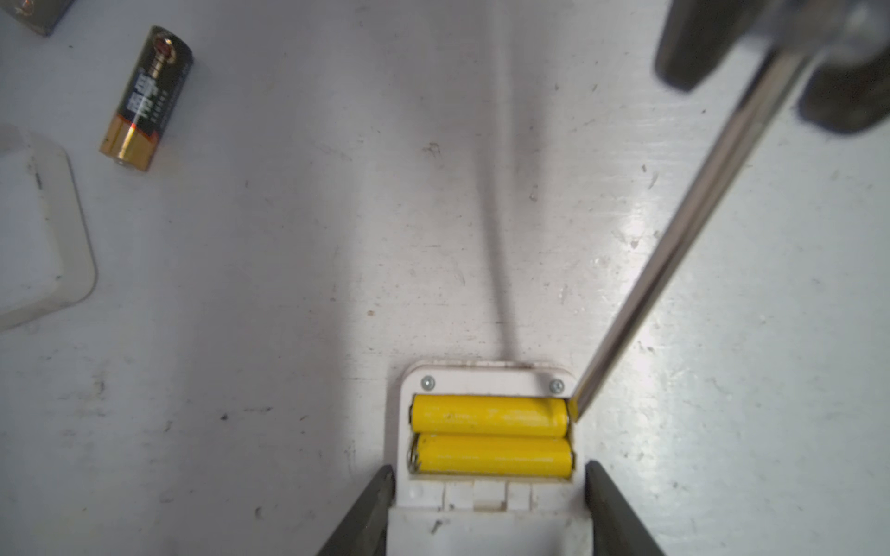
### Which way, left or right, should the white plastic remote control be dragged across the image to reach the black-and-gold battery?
Left.

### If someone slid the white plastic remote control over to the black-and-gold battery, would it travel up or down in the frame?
Up.

